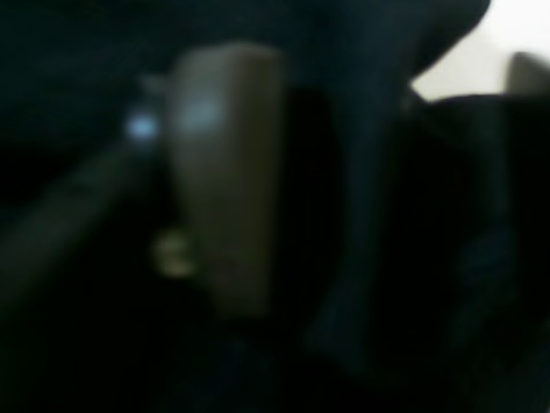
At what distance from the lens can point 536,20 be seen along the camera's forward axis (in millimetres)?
144

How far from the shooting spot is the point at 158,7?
0.12 m

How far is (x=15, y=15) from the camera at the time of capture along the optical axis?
0.13 meters

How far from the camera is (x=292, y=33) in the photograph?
123 mm

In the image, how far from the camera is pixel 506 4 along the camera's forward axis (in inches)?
5.67

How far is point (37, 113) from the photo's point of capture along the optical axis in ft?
0.41

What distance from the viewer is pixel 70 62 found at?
12.7 centimetres

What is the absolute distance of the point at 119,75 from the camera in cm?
12.7
